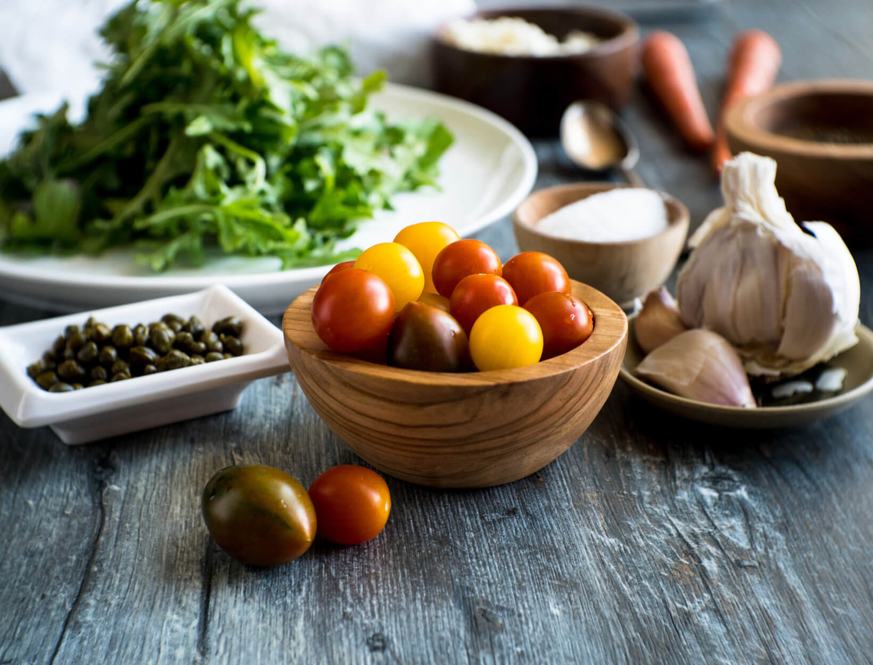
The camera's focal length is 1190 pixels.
Which is nearer to us in this shot, the small wooden bowl of salt at (605, 235) or the bowl of tomatoes at (453, 359)?
bowl of tomatoes

Need depth of the cherry tomato at (258, 515) from the camera. (in inches) Digits only.
14.2

What's the as-the-crow-flies distance from the bowl of tomatoes at (453, 359) to the cherry tomato at (258, 515)? (in inches) Digits only.
3.0

What depth would a depth sensor at the camera report for the garlic clove at (699, 369)? (in inches) Digits only.
16.8

I want the one farther from the camera, the spot at pixel (179, 57) or the spot at pixel (651, 240).
spot at pixel (179, 57)

How far away from the viewer does the spot at pixel (151, 504) sit? (in inches) Digits only.
16.0

How far off is the spot at pixel (249, 215) from whoever took this picture? (in inches) Digits only.
21.4

